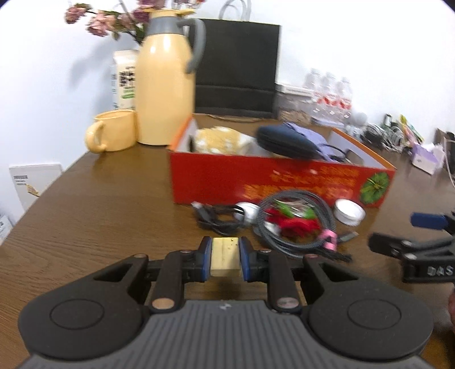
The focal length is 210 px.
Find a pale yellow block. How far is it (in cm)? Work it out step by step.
Position in the image: (224, 257)
Edges: (224, 237), (225, 277)
Span in pixels = √((225 - 224)² + (277 - 237)²) = 40 px
Physical span ≈ 2.5 cm
Depth = focal length × physical span / span in pixels = 210 × 2.5 / 40 = 13.1 cm
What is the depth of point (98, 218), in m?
0.225
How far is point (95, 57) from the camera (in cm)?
51.9
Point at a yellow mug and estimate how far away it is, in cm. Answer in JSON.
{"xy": [113, 139], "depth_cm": 39.8}
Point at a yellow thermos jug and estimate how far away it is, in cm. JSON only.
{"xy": [165, 85], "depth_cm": 38.3}
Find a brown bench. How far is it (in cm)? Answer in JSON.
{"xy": [99, 204], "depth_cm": 25.0}
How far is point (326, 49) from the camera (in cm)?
56.4
